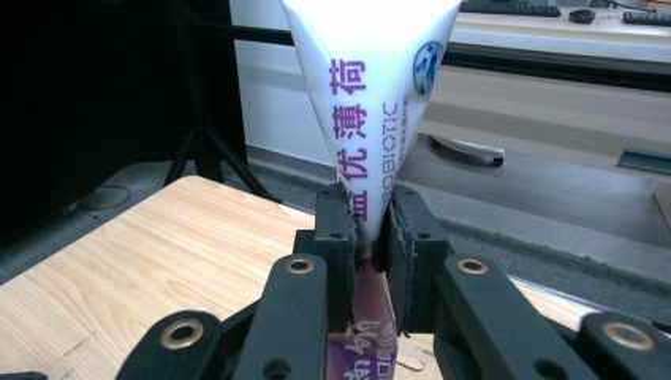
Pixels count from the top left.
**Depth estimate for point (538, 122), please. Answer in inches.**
approx. 45.6 inches

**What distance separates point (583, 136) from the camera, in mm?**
approx. 1123 millimeters

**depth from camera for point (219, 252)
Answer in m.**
approx. 0.430 meters

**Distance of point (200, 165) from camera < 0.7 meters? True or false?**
false

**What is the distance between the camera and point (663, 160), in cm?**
approx. 106.0 centimeters

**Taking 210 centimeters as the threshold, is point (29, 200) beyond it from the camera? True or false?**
false

